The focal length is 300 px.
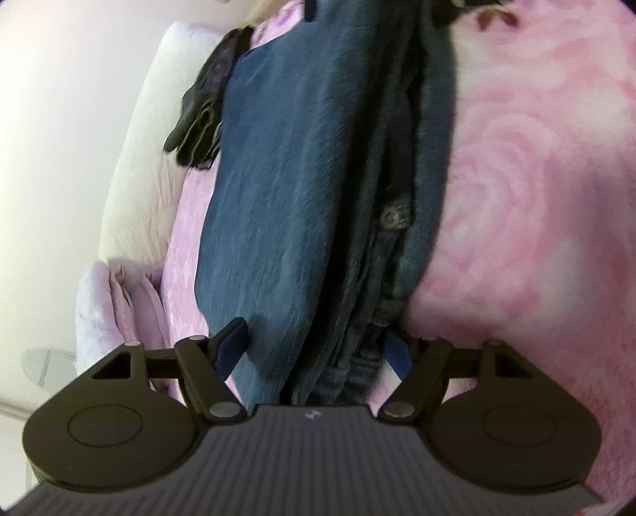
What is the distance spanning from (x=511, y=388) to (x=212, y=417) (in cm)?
7.5

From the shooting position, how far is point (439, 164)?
12.2cm

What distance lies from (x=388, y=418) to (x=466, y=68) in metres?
0.156

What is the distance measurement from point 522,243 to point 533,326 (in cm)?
3.3

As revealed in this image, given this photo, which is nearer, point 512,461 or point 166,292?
point 512,461

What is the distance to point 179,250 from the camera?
72.0 centimetres

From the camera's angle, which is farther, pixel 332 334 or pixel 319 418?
pixel 332 334

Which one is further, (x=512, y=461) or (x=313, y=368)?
(x=313, y=368)

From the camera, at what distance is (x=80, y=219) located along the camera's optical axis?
0.909 meters

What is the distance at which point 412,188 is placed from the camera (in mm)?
123

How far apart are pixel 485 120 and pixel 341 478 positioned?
0.141 metres

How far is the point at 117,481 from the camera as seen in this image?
0.034m

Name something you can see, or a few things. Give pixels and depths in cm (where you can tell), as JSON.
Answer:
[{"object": "white cushion", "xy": [139, 158], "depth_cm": 75.6}, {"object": "black garment", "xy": [201, 106], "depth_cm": 46.6}, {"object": "pink floral blanket", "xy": [529, 190], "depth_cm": 9.5}, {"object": "metal button", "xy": [394, 216]}]

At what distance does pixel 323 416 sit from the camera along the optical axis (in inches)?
2.41

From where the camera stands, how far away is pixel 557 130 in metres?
0.080

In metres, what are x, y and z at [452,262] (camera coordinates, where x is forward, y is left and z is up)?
(0.121, -0.060, 0.000)

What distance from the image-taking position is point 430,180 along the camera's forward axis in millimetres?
122

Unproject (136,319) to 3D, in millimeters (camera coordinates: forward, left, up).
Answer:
(797, 561, -178)
